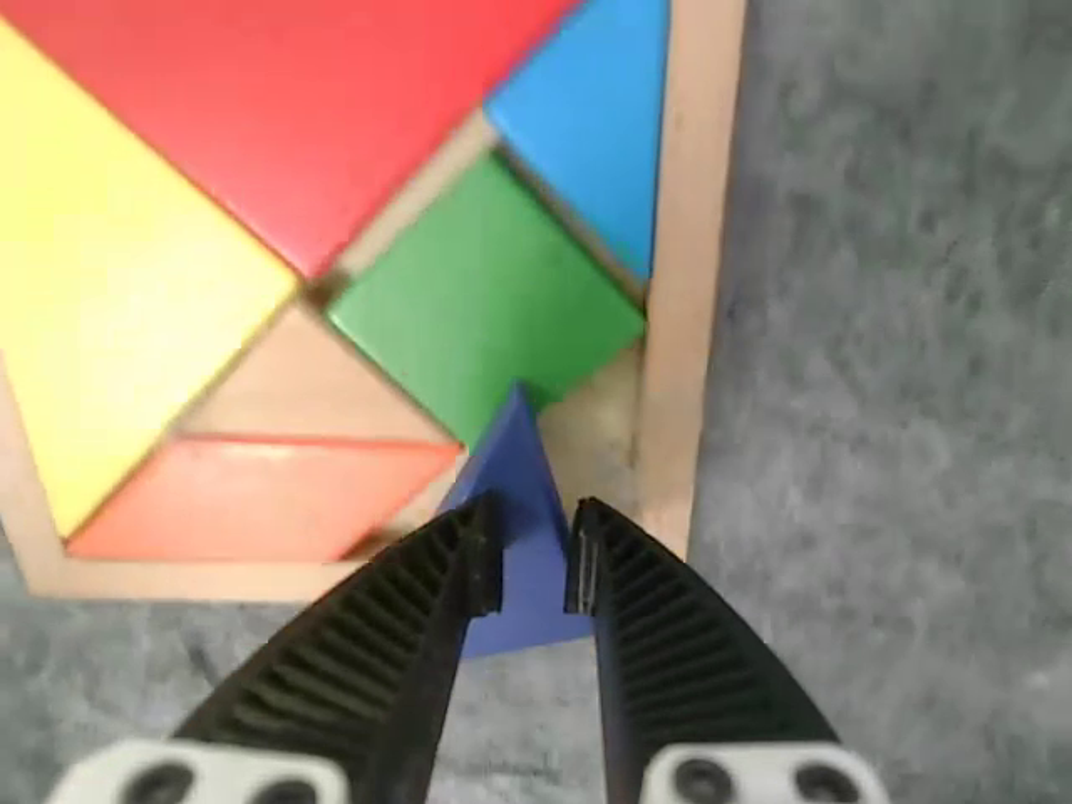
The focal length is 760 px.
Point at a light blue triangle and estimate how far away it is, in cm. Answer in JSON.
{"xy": [595, 134], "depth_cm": 11.1}
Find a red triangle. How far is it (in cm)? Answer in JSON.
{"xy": [285, 99], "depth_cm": 10.9}
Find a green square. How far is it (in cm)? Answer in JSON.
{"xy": [486, 310], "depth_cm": 12.2}
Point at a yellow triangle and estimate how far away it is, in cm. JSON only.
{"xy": [119, 285], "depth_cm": 12.2}
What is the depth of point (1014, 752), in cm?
16.6
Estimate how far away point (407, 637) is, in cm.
9.4
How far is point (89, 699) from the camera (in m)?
0.173
